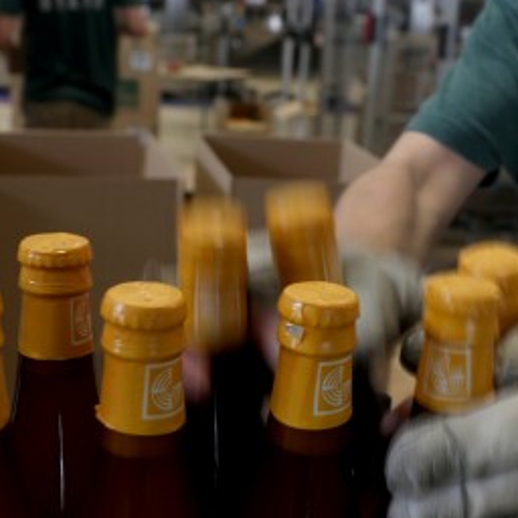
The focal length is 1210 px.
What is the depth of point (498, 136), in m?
1.065
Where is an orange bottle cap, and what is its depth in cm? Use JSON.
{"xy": [215, 272], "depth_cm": 55.0}
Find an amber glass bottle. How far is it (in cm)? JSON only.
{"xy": [510, 314], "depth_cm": 56.6}
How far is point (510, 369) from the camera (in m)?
0.560
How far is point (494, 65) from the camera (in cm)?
107.0
